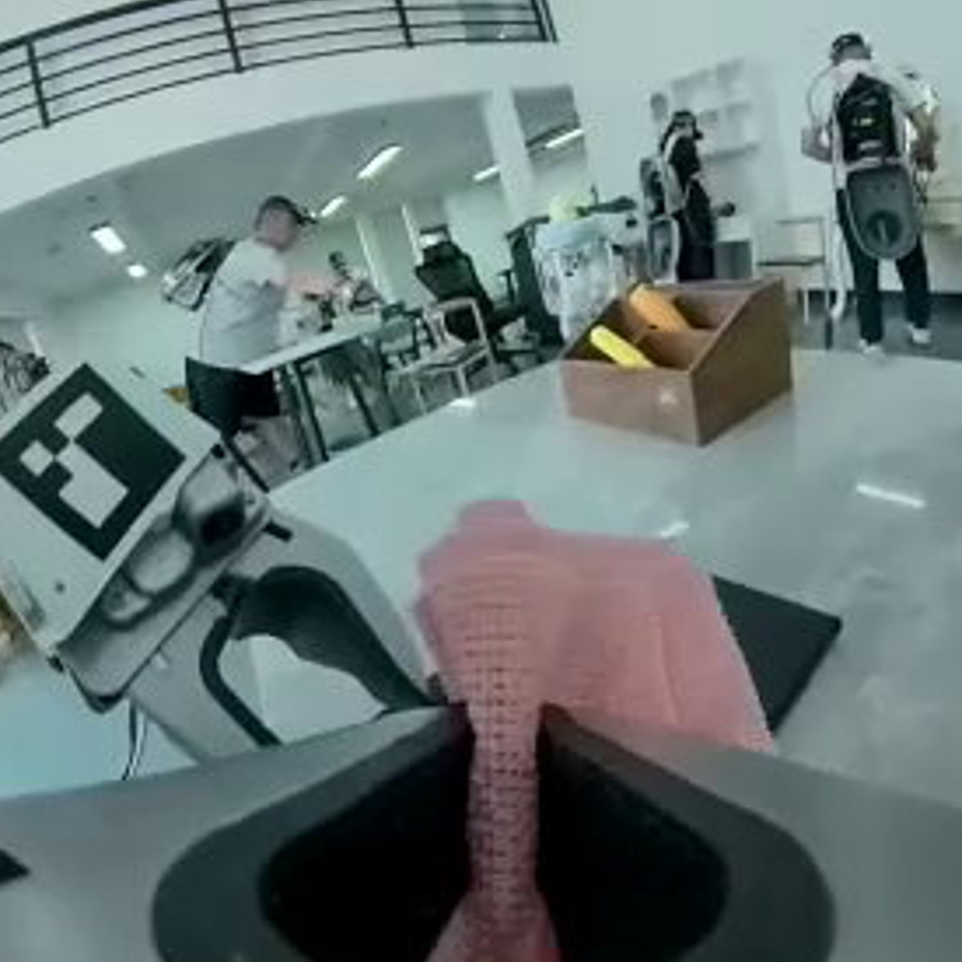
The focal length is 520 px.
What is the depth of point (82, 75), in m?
2.76
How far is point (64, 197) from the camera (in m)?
3.06
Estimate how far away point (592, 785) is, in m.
0.08
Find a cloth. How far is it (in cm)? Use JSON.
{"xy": [613, 634], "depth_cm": 11.2}
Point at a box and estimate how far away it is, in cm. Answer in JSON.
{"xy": [715, 372], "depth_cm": 43.8}
